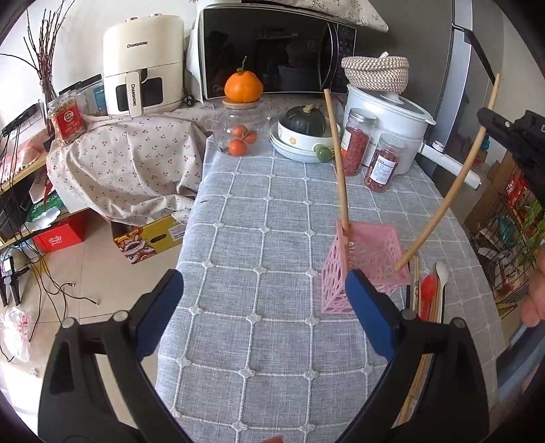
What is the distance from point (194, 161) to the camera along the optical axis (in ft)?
1.694

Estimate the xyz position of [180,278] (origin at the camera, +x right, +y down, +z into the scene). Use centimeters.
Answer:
(-4.5, 3.4, 10.2)

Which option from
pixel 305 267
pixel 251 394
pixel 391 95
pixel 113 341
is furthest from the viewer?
pixel 391 95

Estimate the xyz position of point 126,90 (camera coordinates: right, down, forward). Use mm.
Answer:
(-340, -306, 369)

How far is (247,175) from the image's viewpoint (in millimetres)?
419

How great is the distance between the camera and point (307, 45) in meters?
0.413

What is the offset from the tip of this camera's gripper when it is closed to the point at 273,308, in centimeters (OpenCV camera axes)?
(1.3, 8.0, 10.9)

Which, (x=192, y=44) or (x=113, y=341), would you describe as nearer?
(x=113, y=341)

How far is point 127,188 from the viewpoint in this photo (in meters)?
0.483

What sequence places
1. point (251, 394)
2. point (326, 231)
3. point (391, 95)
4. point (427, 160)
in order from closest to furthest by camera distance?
point (251, 394) < point (326, 231) < point (391, 95) < point (427, 160)

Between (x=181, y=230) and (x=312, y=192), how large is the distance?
436 mm

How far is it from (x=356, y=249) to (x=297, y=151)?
0.265m

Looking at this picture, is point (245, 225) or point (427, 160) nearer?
point (245, 225)

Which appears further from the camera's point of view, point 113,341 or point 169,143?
point 169,143

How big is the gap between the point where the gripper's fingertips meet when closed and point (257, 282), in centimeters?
14.4

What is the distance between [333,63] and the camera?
46.8 centimetres

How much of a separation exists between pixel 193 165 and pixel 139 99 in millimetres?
228

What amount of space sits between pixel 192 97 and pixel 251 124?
0.699 ft

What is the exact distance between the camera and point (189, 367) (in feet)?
0.581

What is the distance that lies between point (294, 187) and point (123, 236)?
1.625 ft

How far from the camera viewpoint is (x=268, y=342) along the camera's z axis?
207 mm

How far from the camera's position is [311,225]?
33.4cm

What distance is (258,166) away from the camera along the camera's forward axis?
442 mm

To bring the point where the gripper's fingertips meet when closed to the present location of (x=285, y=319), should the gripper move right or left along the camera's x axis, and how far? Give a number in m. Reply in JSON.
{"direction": "right", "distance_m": 0.027}

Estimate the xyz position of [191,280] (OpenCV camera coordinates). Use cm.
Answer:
(-9.6, 8.8, 26.0)

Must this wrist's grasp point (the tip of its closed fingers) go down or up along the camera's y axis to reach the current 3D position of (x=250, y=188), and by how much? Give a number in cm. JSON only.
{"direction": "up", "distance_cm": 8.4}

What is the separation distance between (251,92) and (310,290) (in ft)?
1.222
